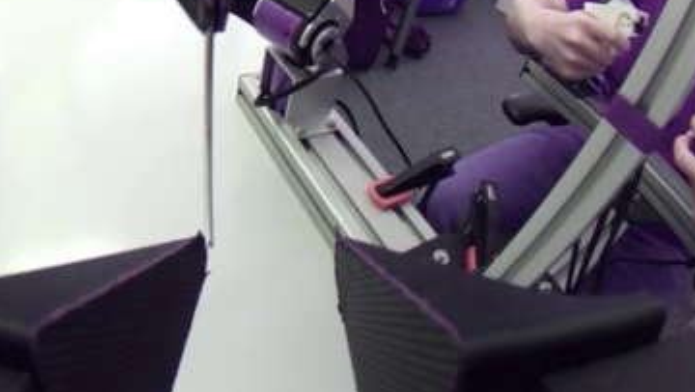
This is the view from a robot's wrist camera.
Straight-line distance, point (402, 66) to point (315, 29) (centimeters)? Estimated: 182.9 centimeters.
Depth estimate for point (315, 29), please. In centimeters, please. I'd estimate 38.6 centimeters.
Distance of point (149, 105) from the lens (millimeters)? Maybe 463 millimeters.
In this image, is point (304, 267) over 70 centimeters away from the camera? No
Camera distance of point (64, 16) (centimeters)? I'd say 53.6 centimeters.
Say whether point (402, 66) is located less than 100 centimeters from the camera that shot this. No
